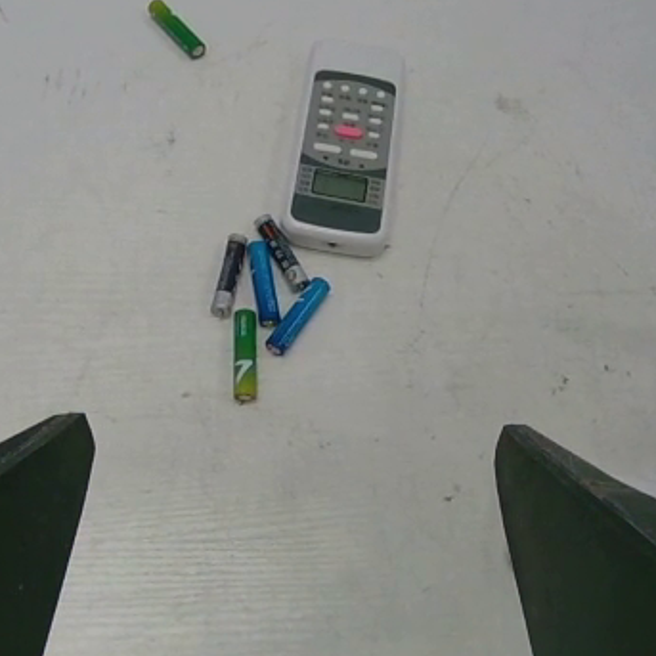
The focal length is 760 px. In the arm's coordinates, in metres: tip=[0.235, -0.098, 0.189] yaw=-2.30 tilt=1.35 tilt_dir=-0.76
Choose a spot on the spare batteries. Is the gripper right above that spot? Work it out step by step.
Spare batteries: pixel (259, 295)
Spot straight below the gripper: (256, 586)
Gap right in the image ≈ -0.005 m
Gap up in the image ≈ 0.130 m
Image right, in the arm's axes = (cos(yaw), sin(yaw)) = (cos(-2.30), sin(-2.30)) = (-0.666, -0.746)
Image up, in the arm's axes = (-sin(yaw), cos(yaw)) = (0.746, -0.666)
Move = gap right × image right + gap up × image up = -0.005 × (-0.666, -0.746) + 0.130 × (0.746, -0.666) = (0.100, -0.083) m
Goal = tip + move = (0.235, -0.098) + (0.100, -0.083) = (0.335, -0.181) m
Distance to move = √(0.100² + (-0.083)²) = 0.130 m
Lined up (within 0.02 m)? 0.130 ≥ 0.02, so no
